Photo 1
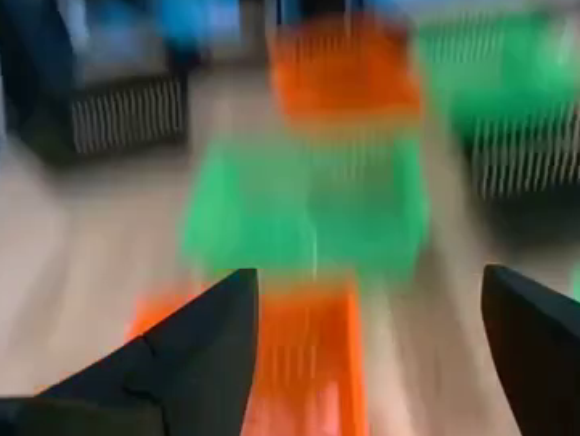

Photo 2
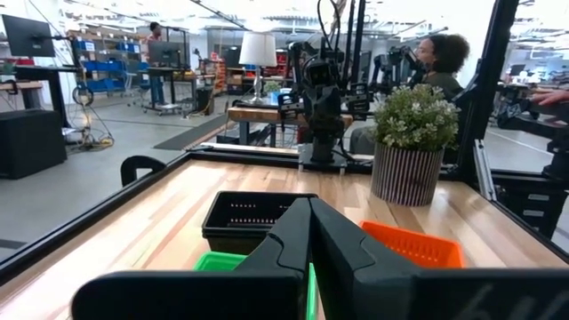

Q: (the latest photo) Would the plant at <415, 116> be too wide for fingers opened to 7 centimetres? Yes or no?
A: yes
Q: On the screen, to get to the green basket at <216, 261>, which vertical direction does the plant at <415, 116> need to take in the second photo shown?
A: down
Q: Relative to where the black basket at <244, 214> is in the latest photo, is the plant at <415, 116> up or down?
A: up
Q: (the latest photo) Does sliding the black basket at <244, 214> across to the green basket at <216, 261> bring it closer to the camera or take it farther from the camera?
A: closer
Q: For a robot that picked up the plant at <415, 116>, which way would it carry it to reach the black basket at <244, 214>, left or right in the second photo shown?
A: left
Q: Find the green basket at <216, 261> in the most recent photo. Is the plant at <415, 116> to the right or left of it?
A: right
